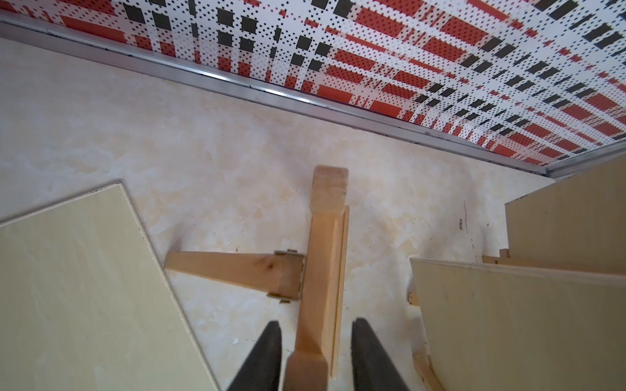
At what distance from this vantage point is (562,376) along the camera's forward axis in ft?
0.406

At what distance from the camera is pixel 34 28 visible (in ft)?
1.019

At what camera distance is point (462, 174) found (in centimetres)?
50.4

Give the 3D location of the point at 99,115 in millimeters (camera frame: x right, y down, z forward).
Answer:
(-261, -92, 294)

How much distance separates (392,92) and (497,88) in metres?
0.188

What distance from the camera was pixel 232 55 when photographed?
1.229 ft

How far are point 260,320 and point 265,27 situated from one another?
0.366 meters

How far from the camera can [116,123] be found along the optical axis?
0.976 feet

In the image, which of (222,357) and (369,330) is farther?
(222,357)

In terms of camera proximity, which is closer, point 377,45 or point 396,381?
point 396,381

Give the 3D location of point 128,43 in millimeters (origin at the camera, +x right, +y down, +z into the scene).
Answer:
(-265, -205, 346)

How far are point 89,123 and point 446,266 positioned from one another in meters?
0.429

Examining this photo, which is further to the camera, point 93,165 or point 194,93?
point 194,93

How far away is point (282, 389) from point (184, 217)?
268 millimetres

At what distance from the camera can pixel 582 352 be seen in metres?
0.110

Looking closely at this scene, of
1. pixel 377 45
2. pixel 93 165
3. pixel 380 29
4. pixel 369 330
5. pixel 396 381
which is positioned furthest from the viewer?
pixel 377 45

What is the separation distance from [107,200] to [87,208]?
0.019 metres

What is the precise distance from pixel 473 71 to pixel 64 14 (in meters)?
0.595

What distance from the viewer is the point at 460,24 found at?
319 millimetres

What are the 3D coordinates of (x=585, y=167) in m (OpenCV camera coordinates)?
(0.705, -0.068, 0.603)

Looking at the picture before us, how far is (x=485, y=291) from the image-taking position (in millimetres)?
178

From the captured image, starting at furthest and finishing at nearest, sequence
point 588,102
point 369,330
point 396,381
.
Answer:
point 588,102 → point 369,330 → point 396,381

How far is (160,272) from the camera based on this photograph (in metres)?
0.270
